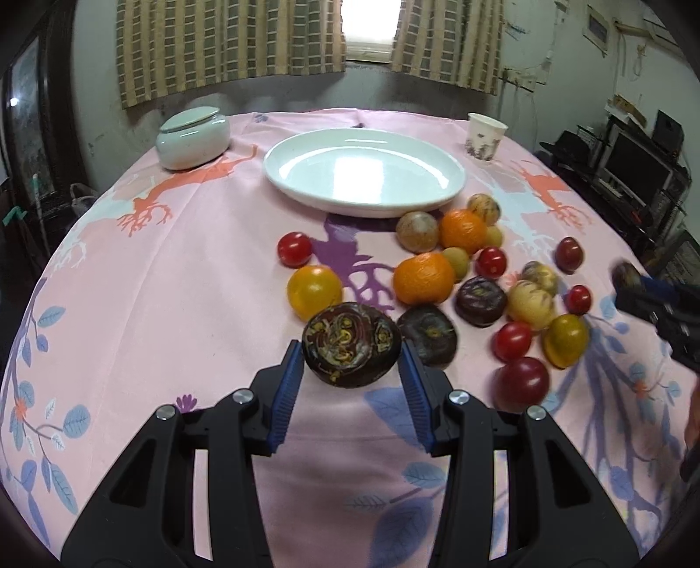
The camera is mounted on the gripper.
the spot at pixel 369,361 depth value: 0.105 m
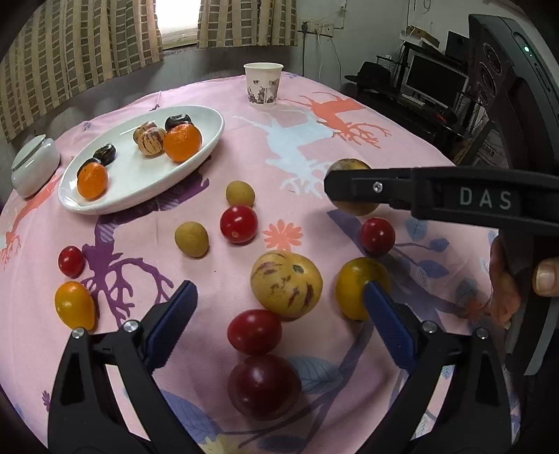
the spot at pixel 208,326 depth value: 0.126 m
